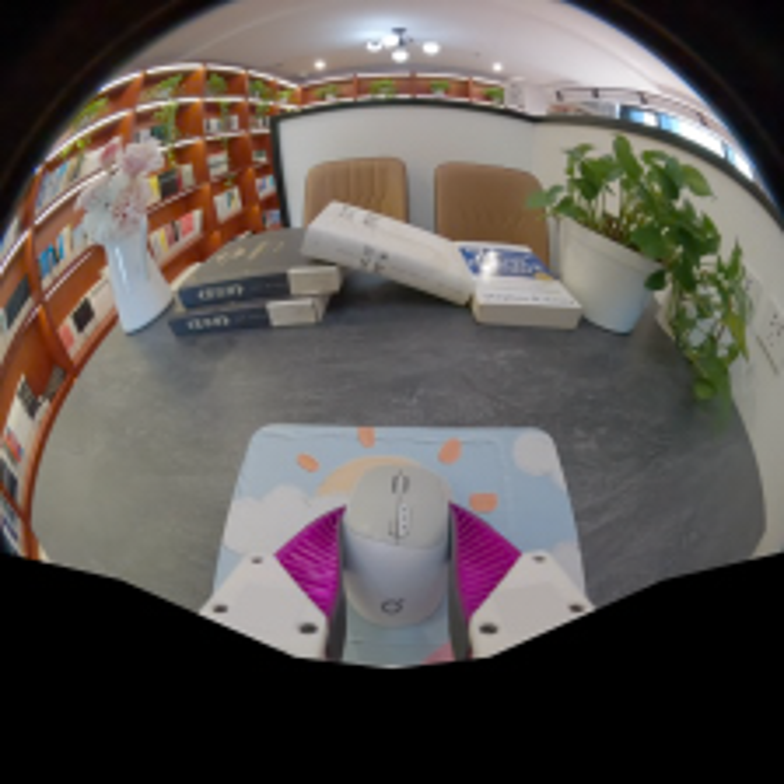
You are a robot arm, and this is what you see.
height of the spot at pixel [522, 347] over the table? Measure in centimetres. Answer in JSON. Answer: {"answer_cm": 0.0}
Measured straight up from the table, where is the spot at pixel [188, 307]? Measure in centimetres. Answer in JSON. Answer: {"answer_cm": 3.7}
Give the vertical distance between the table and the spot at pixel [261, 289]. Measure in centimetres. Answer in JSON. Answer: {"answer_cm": 4.6}
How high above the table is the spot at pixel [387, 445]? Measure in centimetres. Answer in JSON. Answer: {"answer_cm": 0.0}
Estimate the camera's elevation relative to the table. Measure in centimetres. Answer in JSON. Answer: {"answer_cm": 20.2}
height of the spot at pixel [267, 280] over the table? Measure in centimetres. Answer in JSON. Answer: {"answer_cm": 5.6}
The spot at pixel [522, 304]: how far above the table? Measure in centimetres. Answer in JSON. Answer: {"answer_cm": 2.9}
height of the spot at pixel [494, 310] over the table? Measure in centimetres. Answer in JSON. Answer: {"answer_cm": 1.9}
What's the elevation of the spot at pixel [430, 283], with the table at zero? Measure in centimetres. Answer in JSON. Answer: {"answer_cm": 3.5}
